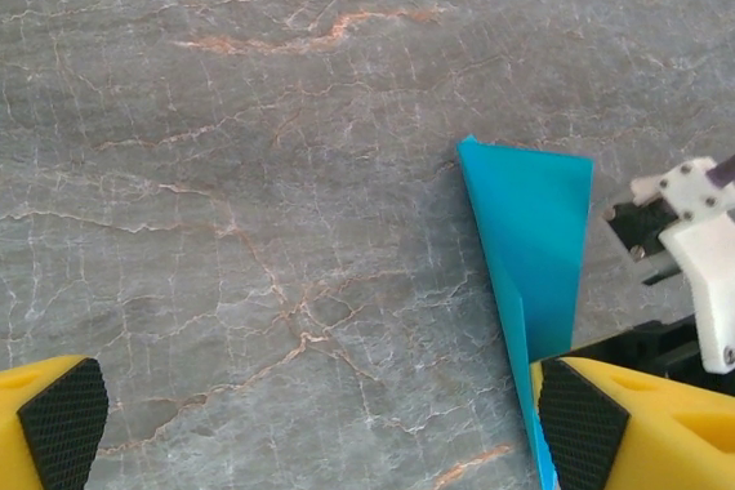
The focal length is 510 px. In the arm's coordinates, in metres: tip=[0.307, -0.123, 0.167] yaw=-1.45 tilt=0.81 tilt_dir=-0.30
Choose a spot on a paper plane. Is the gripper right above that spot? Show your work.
Paper plane: pixel (535, 232)
Going straight down, the gripper lands at: (193, 354)
Gap right in the picture ≈ 0.194 m
Gap up in the picture ≈ 0.066 m
Picture right, in the arm's axes = (cos(yaw), sin(yaw)) = (cos(-1.45), sin(-1.45)) = (0.121, -0.993)
Picture up, in the arm's axes = (-sin(yaw), cos(yaw)) = (0.993, 0.121)
Move = gap right × picture right + gap up × picture up = 0.194 × (0.121, -0.993) + 0.066 × (0.993, 0.121) = (0.089, -0.185) m
Target = tip + move = (0.307, -0.123) + (0.089, -0.185) = (0.396, -0.308) m
Length of the move = √(0.089² + (-0.185)²) = 0.205 m
Lined up (within 0.02 m)? 0.205 ≥ 0.02, so no
